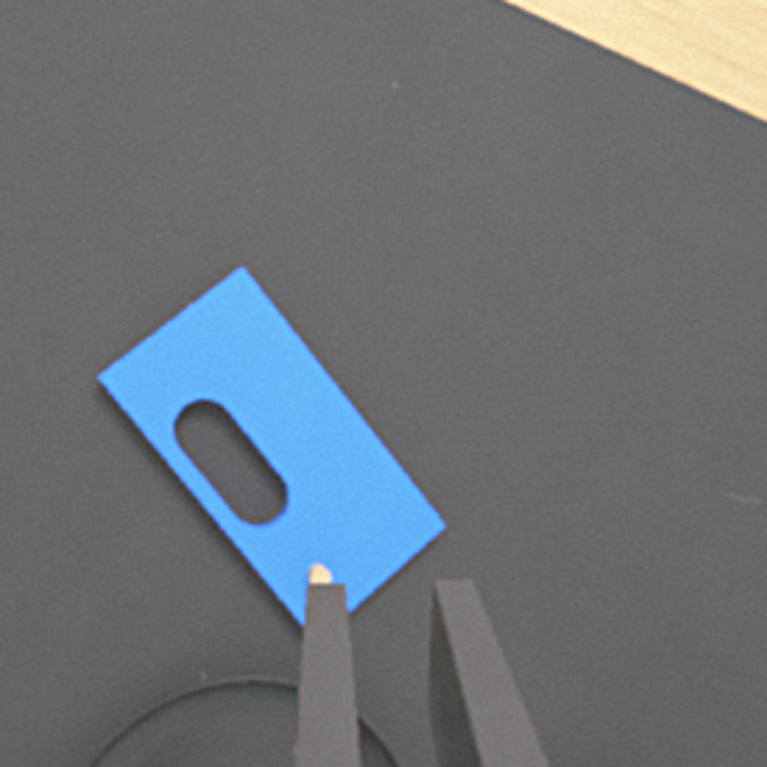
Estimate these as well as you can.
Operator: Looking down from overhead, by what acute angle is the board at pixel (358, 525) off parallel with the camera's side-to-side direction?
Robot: 51 degrees.
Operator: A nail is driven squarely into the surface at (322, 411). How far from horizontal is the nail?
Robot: 90 degrees.
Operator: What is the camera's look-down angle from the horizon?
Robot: 73 degrees.
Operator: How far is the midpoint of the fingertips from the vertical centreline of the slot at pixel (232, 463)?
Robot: 1.4 cm.
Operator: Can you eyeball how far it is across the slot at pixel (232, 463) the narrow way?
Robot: 2.7 cm.
